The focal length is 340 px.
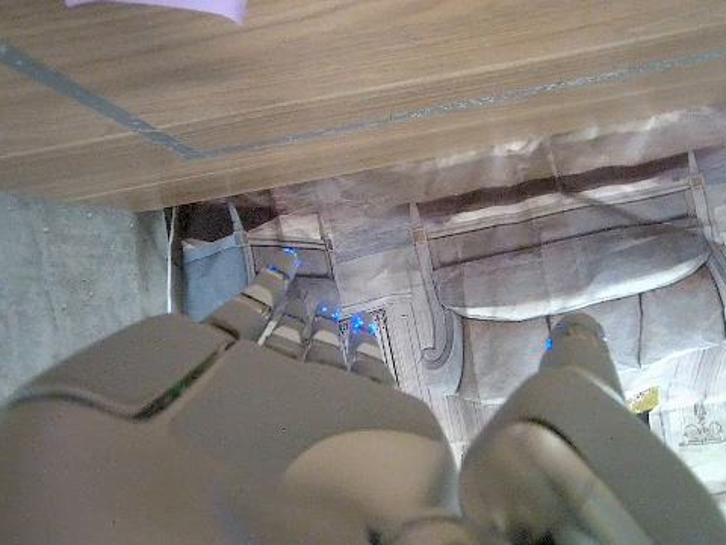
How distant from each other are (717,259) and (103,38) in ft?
3.094

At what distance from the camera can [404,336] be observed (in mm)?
692

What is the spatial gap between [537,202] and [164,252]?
2.527 ft

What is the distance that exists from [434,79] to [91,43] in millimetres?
251

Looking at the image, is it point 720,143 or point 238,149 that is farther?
point 720,143

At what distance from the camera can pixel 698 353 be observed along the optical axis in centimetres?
67.3

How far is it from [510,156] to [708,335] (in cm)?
49.8

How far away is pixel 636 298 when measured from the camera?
0.627m

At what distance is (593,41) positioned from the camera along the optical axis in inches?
11.77

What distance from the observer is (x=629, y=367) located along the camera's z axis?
651mm

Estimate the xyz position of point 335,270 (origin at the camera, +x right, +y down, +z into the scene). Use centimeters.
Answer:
(-5.5, -0.3, 66.7)

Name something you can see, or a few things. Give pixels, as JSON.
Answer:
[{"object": "sticker", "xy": [214, 6]}]

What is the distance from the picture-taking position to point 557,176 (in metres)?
0.643

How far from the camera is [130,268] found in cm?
62.2

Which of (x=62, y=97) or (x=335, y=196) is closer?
(x=62, y=97)

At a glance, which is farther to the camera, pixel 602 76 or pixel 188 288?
pixel 188 288

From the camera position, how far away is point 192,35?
19.6 centimetres

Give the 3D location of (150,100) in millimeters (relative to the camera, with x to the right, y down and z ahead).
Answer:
(-159, -118, 257)
